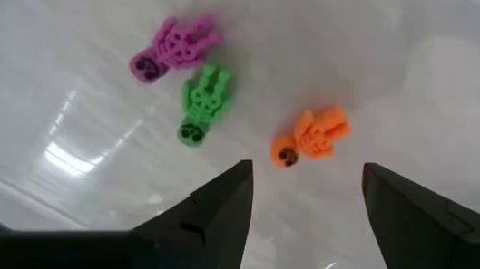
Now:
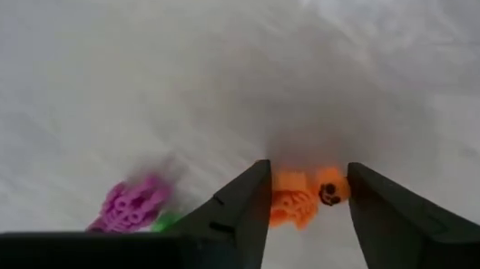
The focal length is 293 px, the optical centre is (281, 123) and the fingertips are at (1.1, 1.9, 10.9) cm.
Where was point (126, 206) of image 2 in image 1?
[181, 39]
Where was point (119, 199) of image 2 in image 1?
[174, 31]
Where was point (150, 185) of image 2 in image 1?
[206, 23]
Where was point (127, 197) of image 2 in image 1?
[183, 30]
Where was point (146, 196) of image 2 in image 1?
[204, 32]
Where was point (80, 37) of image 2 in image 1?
out of view
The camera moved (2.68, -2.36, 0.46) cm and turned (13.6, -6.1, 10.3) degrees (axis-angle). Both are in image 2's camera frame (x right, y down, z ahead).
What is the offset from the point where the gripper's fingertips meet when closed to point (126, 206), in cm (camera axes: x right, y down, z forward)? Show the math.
Match in image 1: (181, 39)
Lens distortion: small
With the camera's turn undone = (181, 39) rotated by (-13.6, 6.1, -10.3) degrees = (211, 127)
Parallax in x = 211 − 126 = 85 px
Pixels from centre = 211 − 281 = -70 px
Depth = (focal length × move right − pixels from centre × move ahead) ÷ parallax = (293 × 2.68 − (-70) × 0.46) ÷ 85 = (785.24 − (-32.2)) ÷ 85 = 817.44 ÷ 85 = 9.6 cm
Right of the camera = (x − centre x) × depth ÷ focal length = (126 − 281) × 9.6 ÷ 293 = -5.1 cm
Down from the camera = (y − centre y) × depth ÷ focal length = (206 − 123) × 9.6 ÷ 293 = 2.7 cm
Offset = (right, down, depth) − fingertips = (-5.1, 2.7, 9.6) − (1.1, 1.9, 10.9) = (-6.2, 0.8, -1.3) cm
Would the fingertips close on that exact spot? no
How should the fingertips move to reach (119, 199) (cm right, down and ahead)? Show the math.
Match in image 1: (174, 31)
Lens distortion: small
With the camera's turn undone = (174, 31) rotated by (-13.6, 6.1, -10.3) degrees = (204, 121)
Parallax in x = 204 − 119 = 85 px
Pixels from centre = 204 − 281 = -77 px
Depth = (focal length × move right − pixels from centre × move ahead) ÷ parallax = (293 × 2.68 − (-77) × 0.46) ÷ 85 = (785.24 − (-35.42)) ÷ 85 = 820.66 ÷ 85 = 9.7 cm
Right of the camera = (x − centre x) × depth ÷ focal length = (119 − 281) × 9.7 ÷ 293 = -5.4 cm
Down from the camera = (y − centre y) × depth ÷ focal length = (199 − 123) × 9.7 ÷ 293 = 2.5 cm
Offset = (right, down, depth) − fingertips = (-5.4, 2.5, 9.7) − (1.1, 1.9, 10.9) = (-6.5, 0.6, -1.2) cm
Would the fingertips close on that exact spot? no
